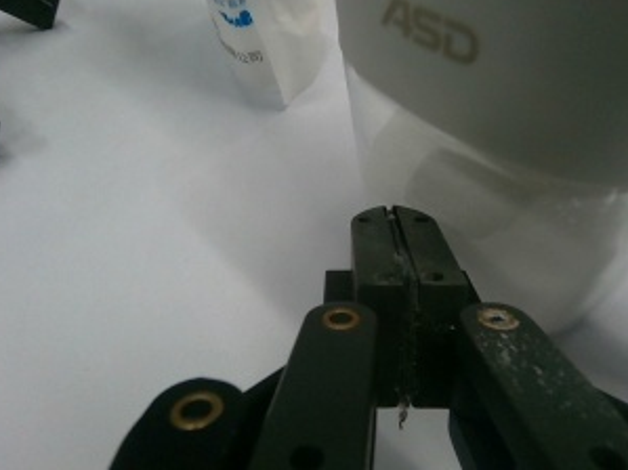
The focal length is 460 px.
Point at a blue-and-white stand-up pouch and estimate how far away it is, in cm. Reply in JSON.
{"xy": [257, 30], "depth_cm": 16.2}
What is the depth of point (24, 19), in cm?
23.6
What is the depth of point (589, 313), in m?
0.124
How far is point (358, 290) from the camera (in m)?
0.079
